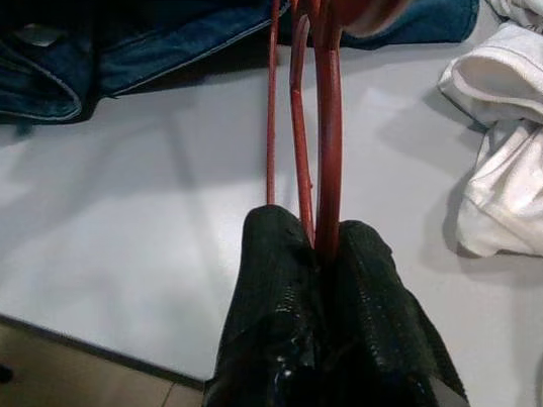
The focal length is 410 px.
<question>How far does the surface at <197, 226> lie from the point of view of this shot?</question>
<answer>About 207 millimeters.</answer>
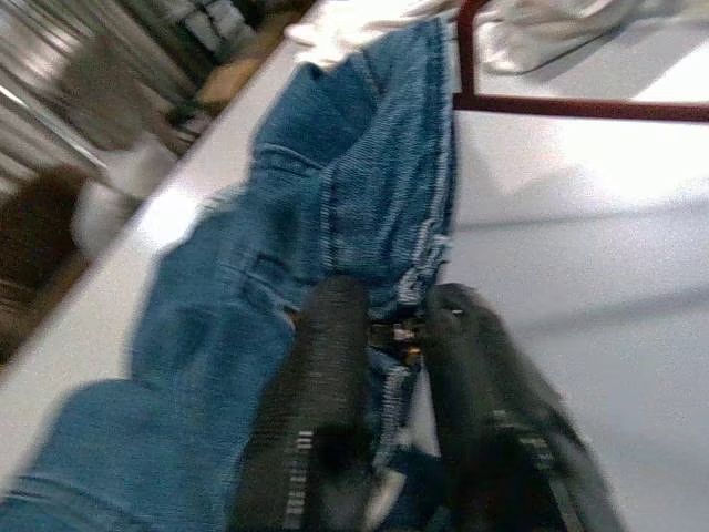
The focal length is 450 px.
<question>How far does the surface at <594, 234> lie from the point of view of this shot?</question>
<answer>About 185 millimeters.</answer>
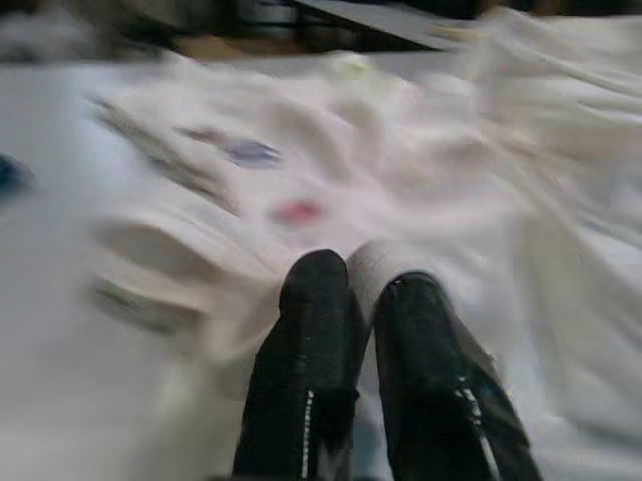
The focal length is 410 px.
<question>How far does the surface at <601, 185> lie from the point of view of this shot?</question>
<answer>About 182 millimeters.</answer>
